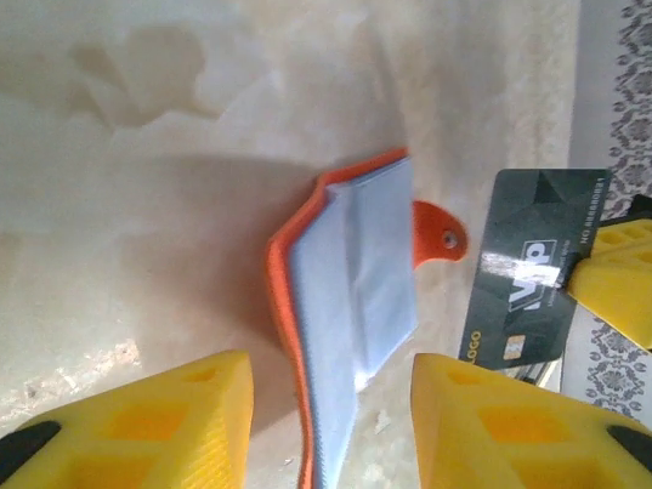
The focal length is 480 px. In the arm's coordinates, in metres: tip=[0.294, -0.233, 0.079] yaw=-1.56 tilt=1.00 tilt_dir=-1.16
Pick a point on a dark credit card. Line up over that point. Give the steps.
Dark credit card: at (531, 259)
Where the gripper would land: (134, 307)
Offset right in the picture ≈ 0.115 m
Offset up in the picture ≈ 0.003 m
Picture right, in the arm's axes = (cos(yaw), sin(yaw)) = (cos(-1.56), sin(-1.56)) = (0.011, -1.000)
Picture up, in the arm's axes = (-sin(yaw), cos(yaw)) = (1.000, 0.011)
Move = offset right · picture right + offset up · picture up = 0.115 · (0.011, -1.000) + 0.003 · (1.000, 0.011) = (0.004, -0.115) m
Target = tip + move = (0.294, -0.233) + (0.004, -0.115) = (0.298, -0.348) m
Length of the move = √(0.004² + (-0.115)²) = 0.115 m
Lined up to begin with (within 0.02 m)? 0.115 ≥ 0.02, so no
